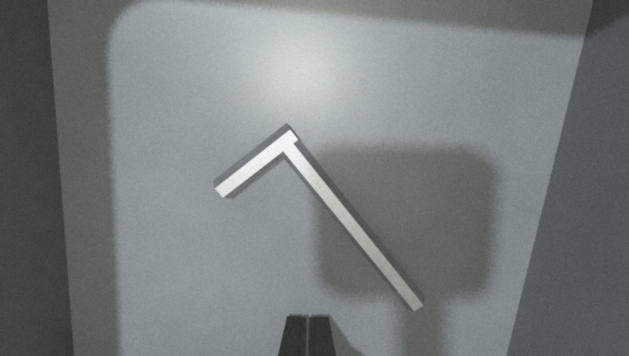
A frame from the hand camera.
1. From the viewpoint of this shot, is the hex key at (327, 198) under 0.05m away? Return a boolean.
False
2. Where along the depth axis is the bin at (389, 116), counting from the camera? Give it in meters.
The camera is 0.115m from the bin at (389, 116).
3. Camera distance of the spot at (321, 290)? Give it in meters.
The camera is 0.129m from the spot at (321, 290).
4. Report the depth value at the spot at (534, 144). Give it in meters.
I'd say 0.119m.
